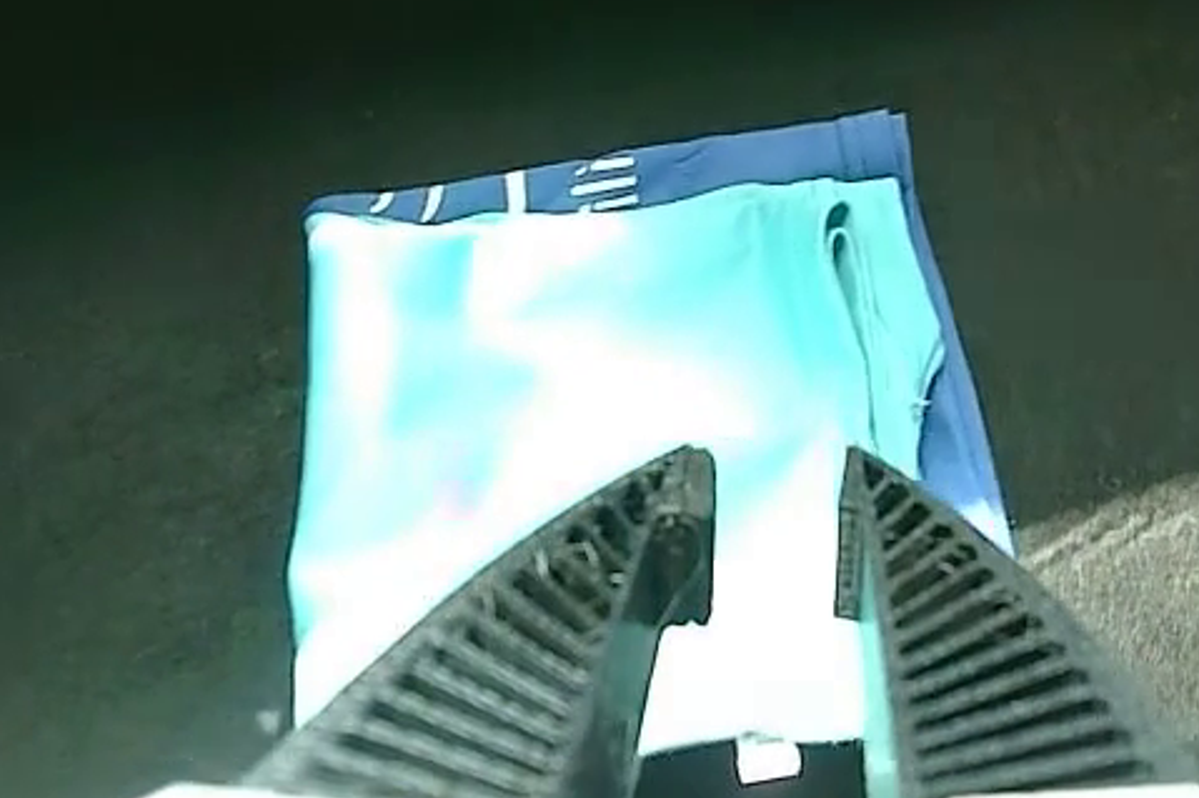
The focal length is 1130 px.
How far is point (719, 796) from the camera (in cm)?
31.3
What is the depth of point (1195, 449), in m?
0.366
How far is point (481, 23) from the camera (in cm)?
38.3
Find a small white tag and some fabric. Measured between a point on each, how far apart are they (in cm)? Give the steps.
Small white tag: at (757, 756), depth ≈ 31.3 cm
Fabric: at (506, 358), depth ≈ 30.6 cm
Difference across the image ≈ 12.9 cm
Depth difference = 31.3 - 30.6 = 0.7 cm
Distance = √(difference across the image² + depth difference²) = √(12.9² + 0.7²) = 12.9 cm
